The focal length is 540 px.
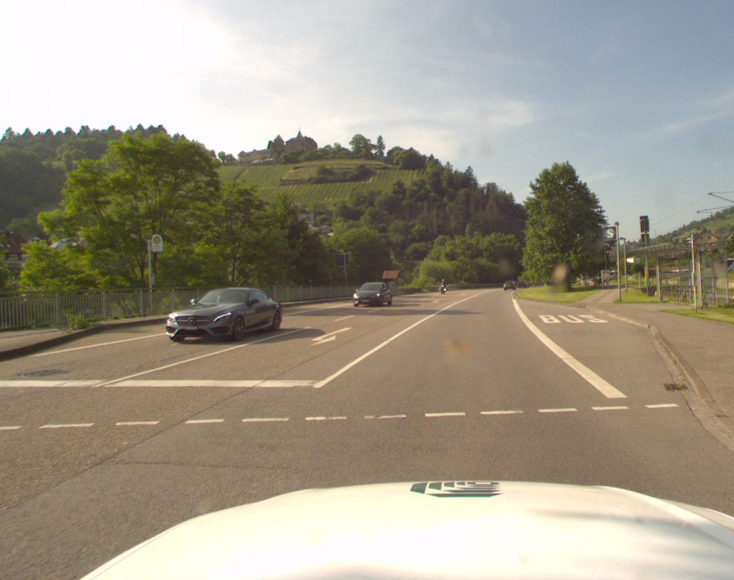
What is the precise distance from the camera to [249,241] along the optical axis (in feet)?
164

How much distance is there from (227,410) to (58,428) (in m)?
1.69

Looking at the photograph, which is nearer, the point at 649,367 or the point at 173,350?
the point at 649,367

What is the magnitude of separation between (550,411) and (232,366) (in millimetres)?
6492

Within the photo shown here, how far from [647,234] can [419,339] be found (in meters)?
34.0

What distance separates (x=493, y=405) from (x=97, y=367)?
8098 mm

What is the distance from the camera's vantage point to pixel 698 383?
6.76 m

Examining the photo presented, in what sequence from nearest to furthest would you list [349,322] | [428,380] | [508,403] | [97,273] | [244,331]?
[508,403] < [428,380] < [244,331] < [349,322] < [97,273]

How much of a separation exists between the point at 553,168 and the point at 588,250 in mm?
10552

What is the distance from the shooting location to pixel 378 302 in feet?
111

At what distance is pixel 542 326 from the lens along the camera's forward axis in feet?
57.5

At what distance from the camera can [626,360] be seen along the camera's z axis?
370 inches

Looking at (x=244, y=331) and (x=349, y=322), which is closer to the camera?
(x=244, y=331)

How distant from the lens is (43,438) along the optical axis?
6062 millimetres

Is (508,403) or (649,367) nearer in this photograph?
(508,403)

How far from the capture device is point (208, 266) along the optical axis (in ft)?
118

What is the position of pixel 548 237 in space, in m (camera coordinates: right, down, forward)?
(20.96, -5.95, 59.36)

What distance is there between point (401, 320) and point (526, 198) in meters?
46.5

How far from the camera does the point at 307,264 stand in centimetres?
5553

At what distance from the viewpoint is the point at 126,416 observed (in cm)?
690

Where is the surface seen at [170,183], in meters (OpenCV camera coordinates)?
(-11.67, -6.48, 35.38)

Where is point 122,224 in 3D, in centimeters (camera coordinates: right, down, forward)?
(-1229, -341, 3025)

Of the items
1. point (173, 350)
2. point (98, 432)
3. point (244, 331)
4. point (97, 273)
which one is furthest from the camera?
point (97, 273)
